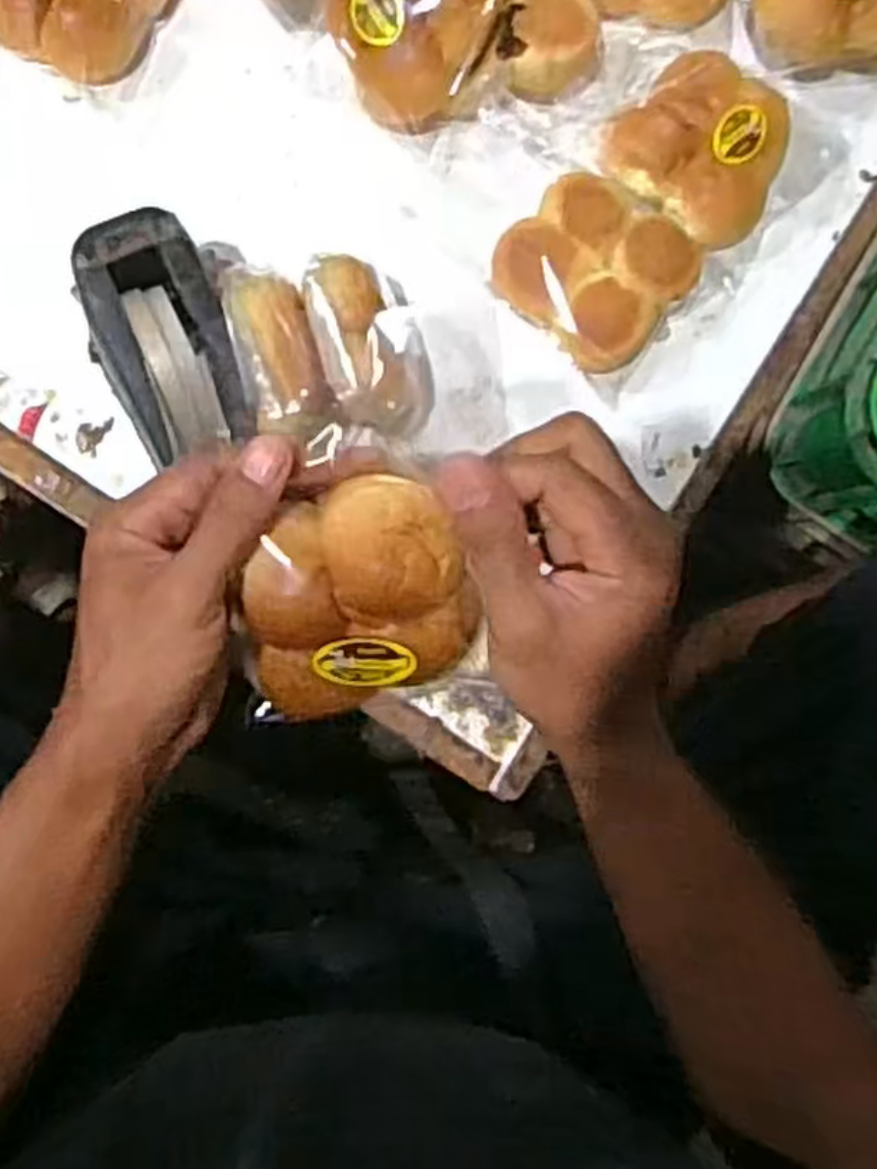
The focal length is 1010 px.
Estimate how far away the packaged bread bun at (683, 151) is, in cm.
66.6
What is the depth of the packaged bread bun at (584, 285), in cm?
66.2
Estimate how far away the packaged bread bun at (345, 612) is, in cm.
40.2
